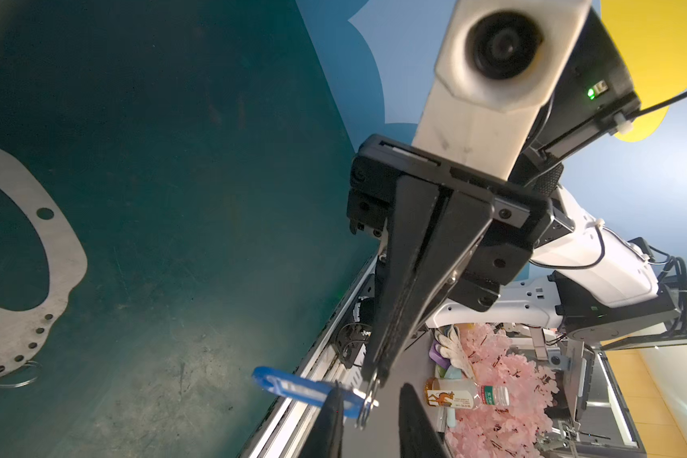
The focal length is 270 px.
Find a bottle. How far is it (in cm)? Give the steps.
Pixel: (455, 393)
Edges: (424, 391), (508, 396)
Size in the image = √((508 − 424)² + (396 − 391)²) = 84 px
Real size ≈ 20.6 cm
Distance = focal length × real size ÷ size in the image = 270 × 20.6 ÷ 84 = 66.2 cm
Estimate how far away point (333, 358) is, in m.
0.46
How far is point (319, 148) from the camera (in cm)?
53.7
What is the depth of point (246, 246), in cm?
35.6
